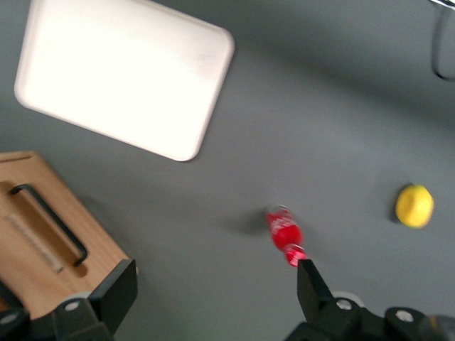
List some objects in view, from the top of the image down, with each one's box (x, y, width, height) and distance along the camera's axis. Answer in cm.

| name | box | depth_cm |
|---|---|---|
| white tray | [15, 0, 219, 161] | 54.0 |
| wooden box | [0, 151, 128, 167] | 45.4 |
| yellow lemon | [395, 185, 39, 43] | 53.0 |
| red soda bottle | [266, 205, 42, 62] | 45.4 |

